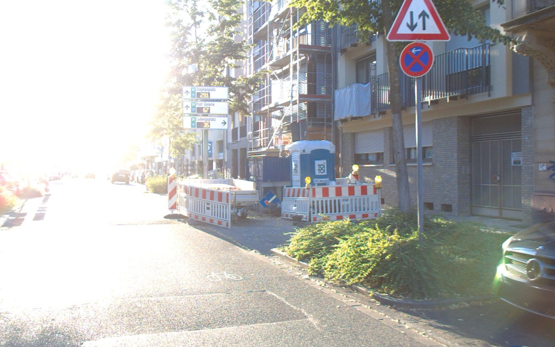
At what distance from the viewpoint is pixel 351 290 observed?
22.3 feet

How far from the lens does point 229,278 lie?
7552 mm

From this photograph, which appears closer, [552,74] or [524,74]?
[552,74]

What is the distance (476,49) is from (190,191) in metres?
9.65

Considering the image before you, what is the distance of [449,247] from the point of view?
23.1 ft

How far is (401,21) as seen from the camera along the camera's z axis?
20.8ft

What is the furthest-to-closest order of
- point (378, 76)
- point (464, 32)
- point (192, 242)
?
point (378, 76), point (192, 242), point (464, 32)

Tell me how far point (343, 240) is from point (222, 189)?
845 cm

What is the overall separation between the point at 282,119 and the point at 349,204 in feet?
37.1

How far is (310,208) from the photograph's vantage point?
1477cm

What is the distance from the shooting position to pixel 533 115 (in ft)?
42.7

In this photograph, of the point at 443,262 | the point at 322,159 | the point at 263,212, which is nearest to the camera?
the point at 443,262

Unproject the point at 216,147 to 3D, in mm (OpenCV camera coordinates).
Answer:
(-5327, -2175, 45423)

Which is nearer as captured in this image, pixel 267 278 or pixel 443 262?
pixel 443 262

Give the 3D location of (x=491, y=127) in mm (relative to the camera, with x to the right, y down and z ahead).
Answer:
(6112, -1253, 14970)

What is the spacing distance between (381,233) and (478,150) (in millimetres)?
9623

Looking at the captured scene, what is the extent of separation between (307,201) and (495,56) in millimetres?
6217

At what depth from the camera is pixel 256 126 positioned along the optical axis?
34.6 meters

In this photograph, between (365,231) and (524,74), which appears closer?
(365,231)

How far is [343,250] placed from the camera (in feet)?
23.9

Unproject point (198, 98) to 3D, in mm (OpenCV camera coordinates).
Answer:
(-3148, -2852, 20761)

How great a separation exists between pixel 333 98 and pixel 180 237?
1232 cm

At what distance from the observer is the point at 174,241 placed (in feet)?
37.5
